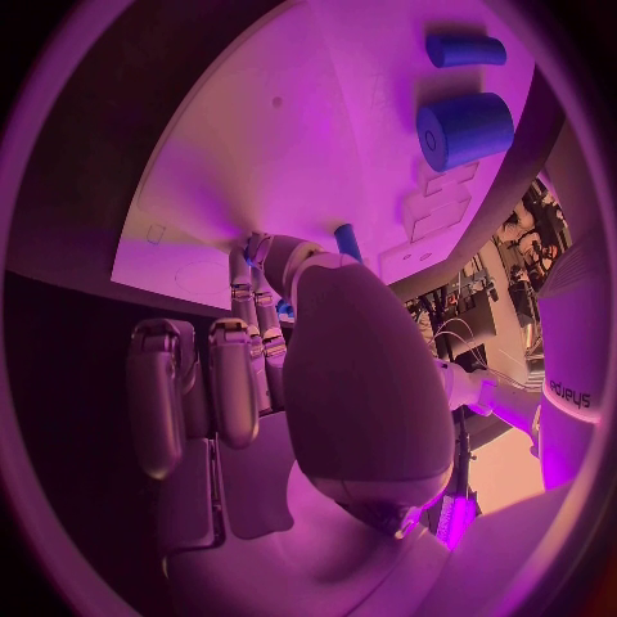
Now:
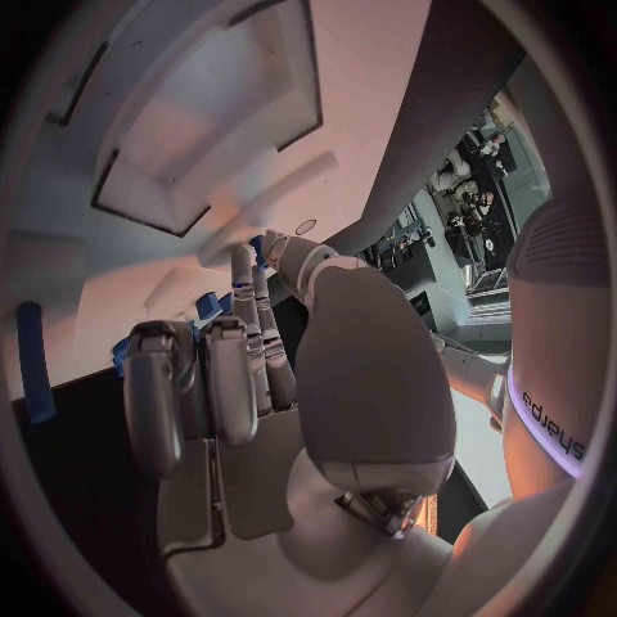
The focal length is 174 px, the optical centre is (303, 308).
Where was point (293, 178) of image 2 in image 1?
[434, 232]
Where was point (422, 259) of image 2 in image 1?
[484, 310]
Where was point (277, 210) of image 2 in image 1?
[423, 244]
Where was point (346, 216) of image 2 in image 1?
[440, 256]
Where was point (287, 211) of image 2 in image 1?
[425, 246]
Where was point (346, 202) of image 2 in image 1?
[444, 247]
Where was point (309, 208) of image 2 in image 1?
[431, 247]
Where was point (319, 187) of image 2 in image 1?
[440, 237]
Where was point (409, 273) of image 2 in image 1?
[470, 322]
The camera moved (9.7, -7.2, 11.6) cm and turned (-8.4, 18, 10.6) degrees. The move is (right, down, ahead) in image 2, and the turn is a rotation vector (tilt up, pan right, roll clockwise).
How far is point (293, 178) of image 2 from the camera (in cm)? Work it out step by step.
Same point in image 1: (434, 232)
Lens distortion: too large to triangulate
Depth by eye: about 9.4 cm
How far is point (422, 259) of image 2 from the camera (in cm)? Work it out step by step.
Same point in image 1: (484, 310)
Lens distortion: too large to triangulate
Depth by eye: about 124.0 cm
